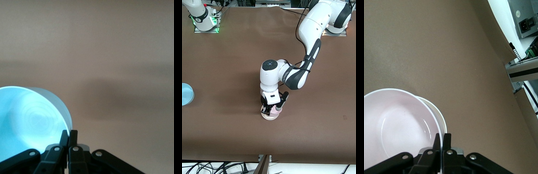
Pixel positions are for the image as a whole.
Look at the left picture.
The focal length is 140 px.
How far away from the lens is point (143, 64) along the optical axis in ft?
1.228

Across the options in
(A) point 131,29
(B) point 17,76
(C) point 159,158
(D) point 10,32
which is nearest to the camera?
(A) point 131,29

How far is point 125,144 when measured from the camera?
1.443ft

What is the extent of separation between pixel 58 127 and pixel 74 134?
54mm

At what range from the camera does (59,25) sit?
1.203 feet

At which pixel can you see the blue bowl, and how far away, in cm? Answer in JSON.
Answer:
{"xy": [20, 123], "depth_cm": 19.4}

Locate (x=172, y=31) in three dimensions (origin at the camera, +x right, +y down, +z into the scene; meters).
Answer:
(0.209, -0.136, 0.349)

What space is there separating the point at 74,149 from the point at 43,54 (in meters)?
0.329

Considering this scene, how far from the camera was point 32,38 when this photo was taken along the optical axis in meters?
0.381

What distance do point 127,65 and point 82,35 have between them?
14.4cm

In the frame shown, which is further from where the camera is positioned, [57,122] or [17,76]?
[17,76]

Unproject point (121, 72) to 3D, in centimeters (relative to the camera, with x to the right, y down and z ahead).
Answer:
(9.2, -3.9, 38.5)

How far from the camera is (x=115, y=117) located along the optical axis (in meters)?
0.420

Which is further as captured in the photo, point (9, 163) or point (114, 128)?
point (114, 128)

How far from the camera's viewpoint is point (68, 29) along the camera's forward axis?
1.204 feet

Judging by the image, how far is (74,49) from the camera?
0.379 m

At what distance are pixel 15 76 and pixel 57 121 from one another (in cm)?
29.5

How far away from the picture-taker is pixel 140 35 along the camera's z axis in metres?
0.357
